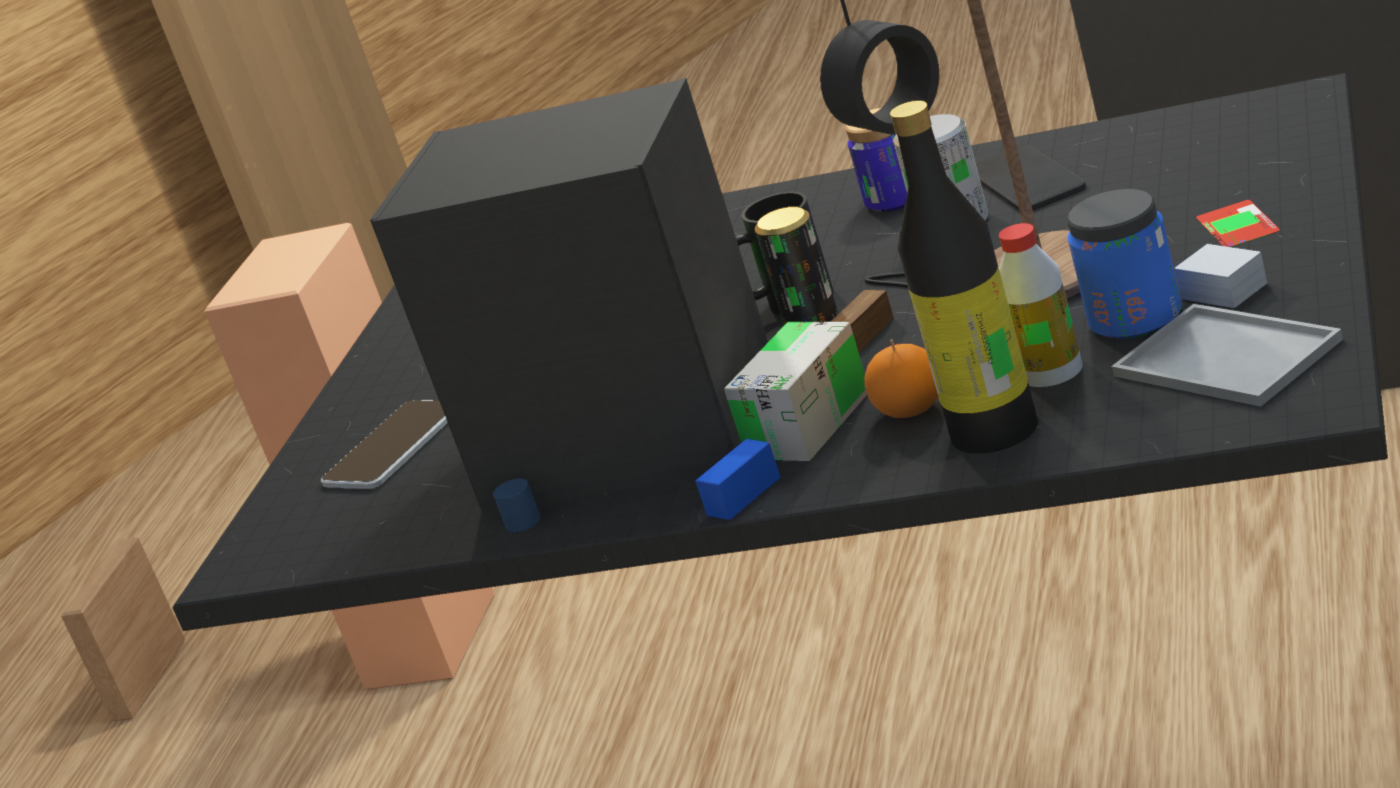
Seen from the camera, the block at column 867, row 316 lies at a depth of 2.22 metres.
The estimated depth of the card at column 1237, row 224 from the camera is 2.22 metres.
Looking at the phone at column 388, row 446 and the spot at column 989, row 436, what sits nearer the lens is the spot at column 989, row 436.
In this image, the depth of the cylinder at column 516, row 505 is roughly 2.08 metres.
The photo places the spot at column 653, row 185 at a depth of 1.97 metres.
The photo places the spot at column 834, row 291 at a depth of 2.35 metres.
